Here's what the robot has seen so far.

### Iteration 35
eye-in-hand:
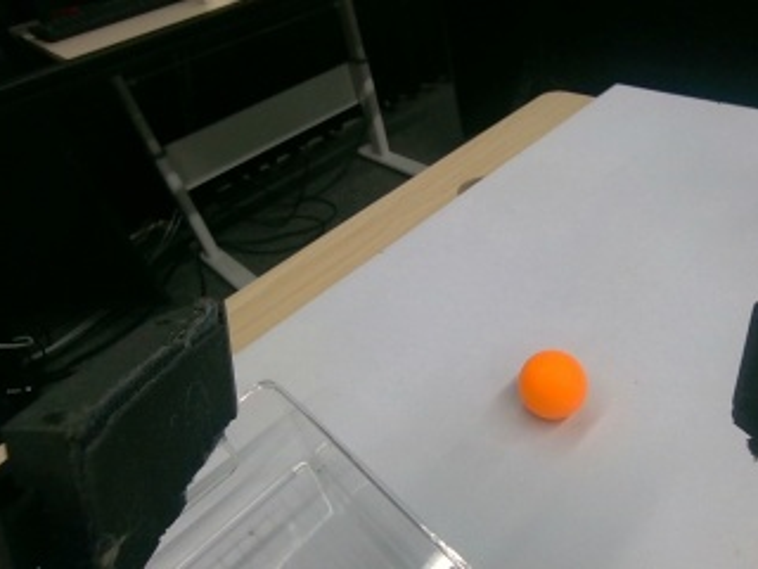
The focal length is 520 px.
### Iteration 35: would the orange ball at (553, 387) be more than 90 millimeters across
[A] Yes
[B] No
[B] No


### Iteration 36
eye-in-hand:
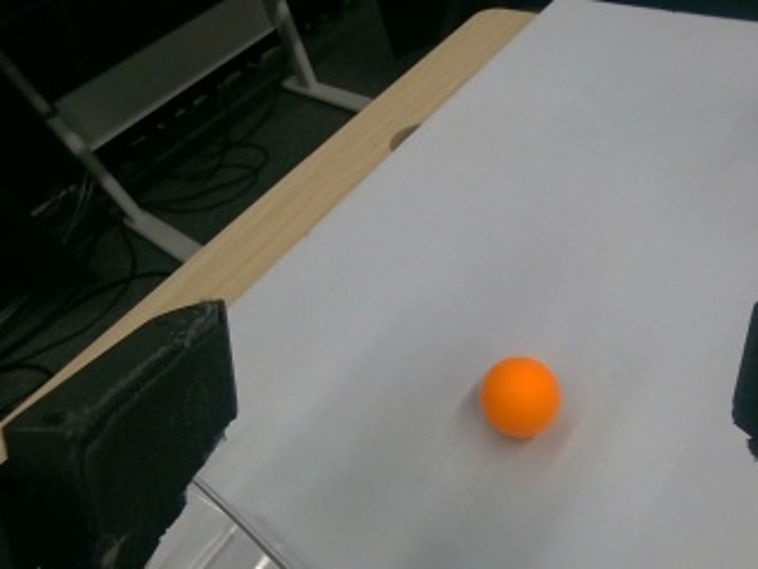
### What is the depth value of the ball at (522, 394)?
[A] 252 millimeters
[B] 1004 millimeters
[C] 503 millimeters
[A] 252 millimeters

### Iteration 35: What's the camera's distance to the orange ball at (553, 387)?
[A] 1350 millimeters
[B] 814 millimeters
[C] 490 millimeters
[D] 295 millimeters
[D] 295 millimeters

